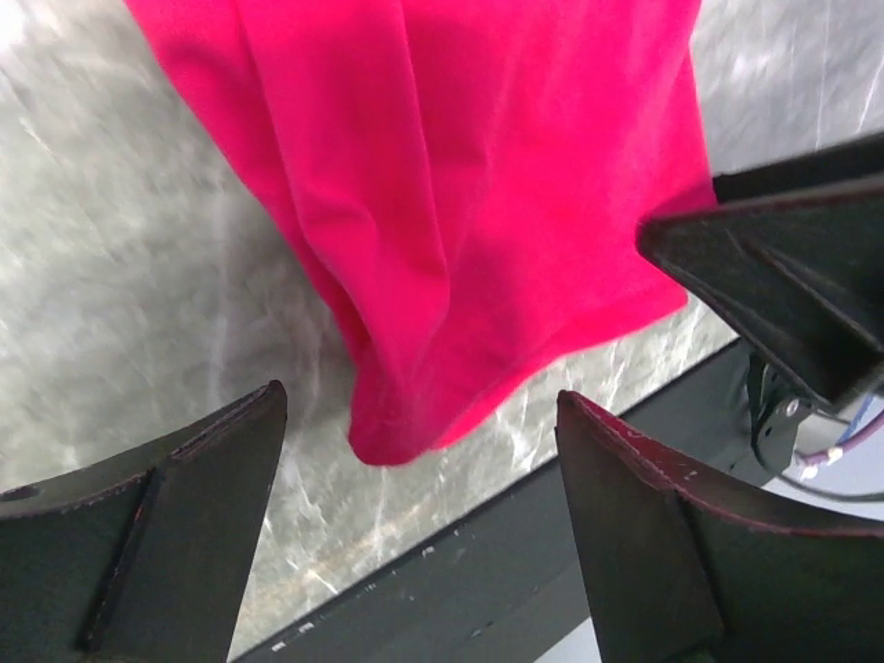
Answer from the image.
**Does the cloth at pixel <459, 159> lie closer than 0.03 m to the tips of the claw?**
no

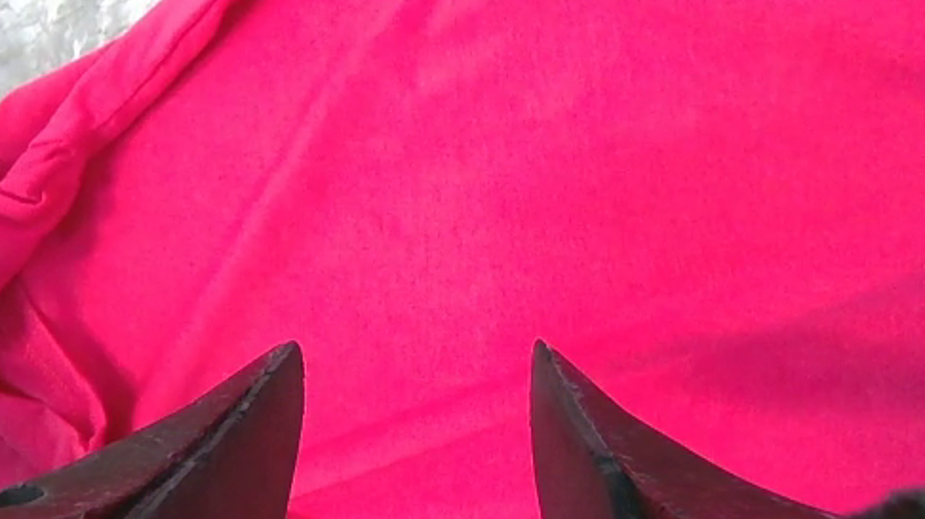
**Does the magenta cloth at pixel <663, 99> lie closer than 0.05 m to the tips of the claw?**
no

